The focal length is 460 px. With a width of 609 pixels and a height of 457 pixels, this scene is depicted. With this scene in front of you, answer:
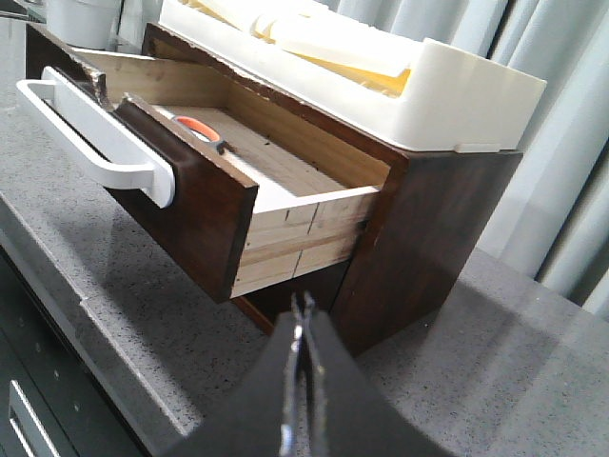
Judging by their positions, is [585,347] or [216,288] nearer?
[216,288]

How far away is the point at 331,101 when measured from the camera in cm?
36.5

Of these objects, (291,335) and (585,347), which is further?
(585,347)

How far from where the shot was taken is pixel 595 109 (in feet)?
2.240

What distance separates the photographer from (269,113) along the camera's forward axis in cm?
55.1

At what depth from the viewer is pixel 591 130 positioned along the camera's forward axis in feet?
2.275

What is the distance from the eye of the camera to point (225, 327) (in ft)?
1.395

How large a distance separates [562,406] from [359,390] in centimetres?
50.3

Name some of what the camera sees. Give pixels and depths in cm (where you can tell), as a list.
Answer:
- scissors (198,129)
- dark-brown cabinet (428,229): 41.5 cm
- white tray (457,95): 35.2 cm
- drawer (200,204): 27.4 cm
- white handle bar (95,134): 33.4 cm

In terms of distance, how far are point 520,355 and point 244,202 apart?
44.0cm

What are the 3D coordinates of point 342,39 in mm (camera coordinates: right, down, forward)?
(26, -138, 360)

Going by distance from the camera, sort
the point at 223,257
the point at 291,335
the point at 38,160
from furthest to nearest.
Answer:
the point at 38,160 → the point at 223,257 → the point at 291,335

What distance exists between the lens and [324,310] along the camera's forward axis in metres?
0.385

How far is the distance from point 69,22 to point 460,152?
3.516 ft

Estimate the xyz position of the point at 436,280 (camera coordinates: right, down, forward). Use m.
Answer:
(0.139, 0.067, 0.508)

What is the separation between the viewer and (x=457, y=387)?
17.89 inches

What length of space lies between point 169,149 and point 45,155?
0.418 meters

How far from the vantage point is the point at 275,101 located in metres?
0.387
